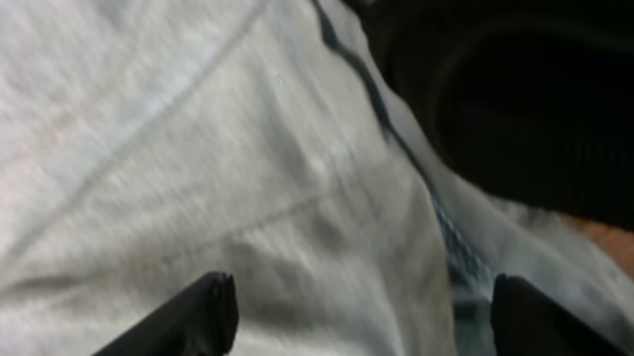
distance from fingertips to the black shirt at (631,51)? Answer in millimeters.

Close to 75mm.

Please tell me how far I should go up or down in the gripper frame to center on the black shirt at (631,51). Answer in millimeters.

It's 44mm up.

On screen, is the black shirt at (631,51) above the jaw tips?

Yes.

